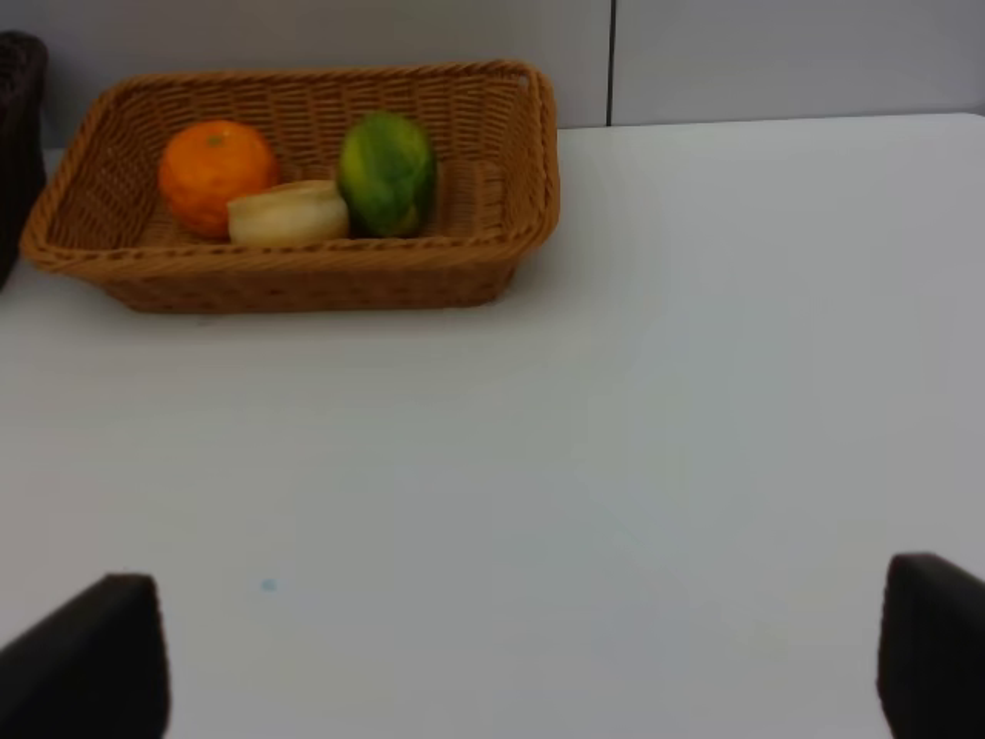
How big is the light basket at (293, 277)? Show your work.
Real size ≈ 30.1 cm
Edge pixels: (37, 200), (560, 181)
Size in the image = √((560 - 37)² + (200 - 181)²) = 523 px
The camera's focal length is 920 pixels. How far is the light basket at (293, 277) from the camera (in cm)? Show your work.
Depth = focal length × real size / size in the image = 920 × 30.1 / 523 = 52.9 cm
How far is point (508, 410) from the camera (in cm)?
50.1
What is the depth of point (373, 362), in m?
0.533
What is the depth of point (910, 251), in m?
0.571
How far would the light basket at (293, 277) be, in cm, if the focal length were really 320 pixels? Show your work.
Depth = focal length × real size / size in the image = 320 × 30.1 / 523 = 18.4 cm
